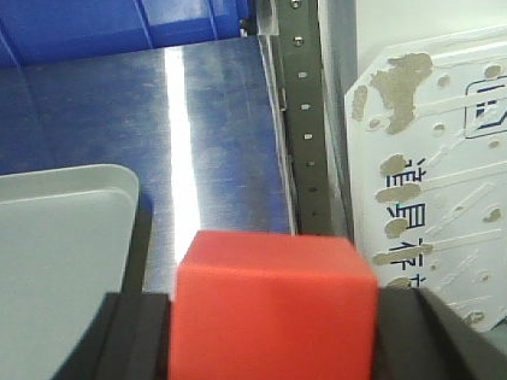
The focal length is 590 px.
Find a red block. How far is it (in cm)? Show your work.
Location: (275, 309)
Endpoints: (170, 343), (370, 356)
Size in the image = √((370 − 170)² + (356 − 343)²) = 200 px
Actual size ≈ 3.2 cm
Depth = focal length × actual size / size in the image = 590 × 3.2 / 200 = 9.4 cm
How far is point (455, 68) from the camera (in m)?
0.860
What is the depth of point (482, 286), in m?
1.150
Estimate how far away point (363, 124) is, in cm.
89.1
